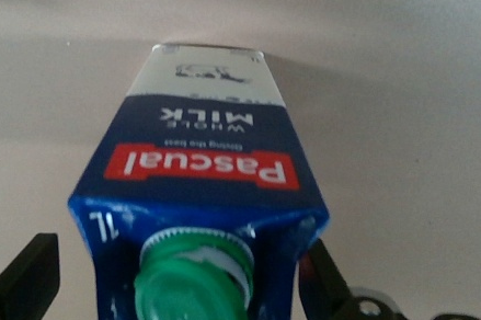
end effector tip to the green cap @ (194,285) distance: 2.7in.
